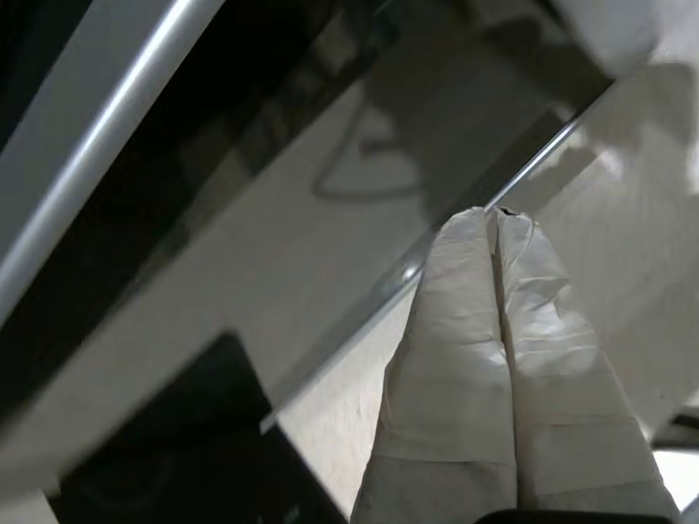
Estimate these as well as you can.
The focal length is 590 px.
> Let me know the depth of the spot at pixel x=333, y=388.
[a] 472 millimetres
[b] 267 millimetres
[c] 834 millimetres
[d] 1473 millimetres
[a] 472 millimetres
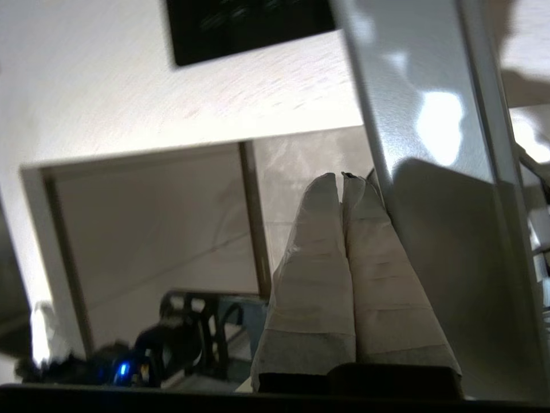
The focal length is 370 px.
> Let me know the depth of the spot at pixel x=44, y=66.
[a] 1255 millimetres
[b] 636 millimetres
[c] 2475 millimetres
[b] 636 millimetres
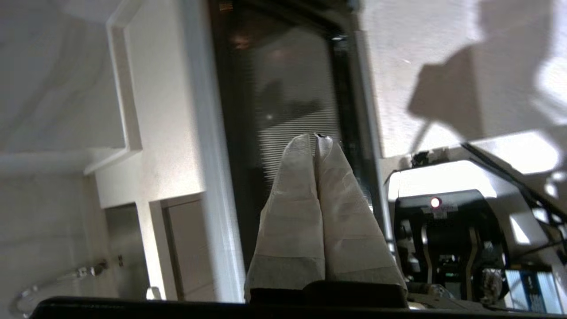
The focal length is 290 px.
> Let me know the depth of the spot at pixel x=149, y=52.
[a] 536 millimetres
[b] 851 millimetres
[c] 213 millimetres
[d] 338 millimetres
[b] 851 millimetres
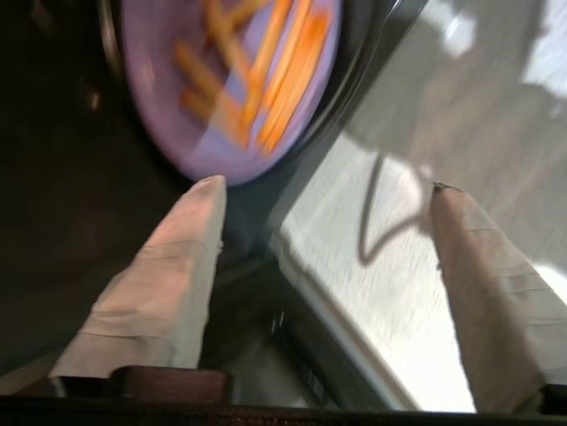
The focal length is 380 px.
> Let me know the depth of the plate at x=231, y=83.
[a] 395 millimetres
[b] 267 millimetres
[b] 267 millimetres
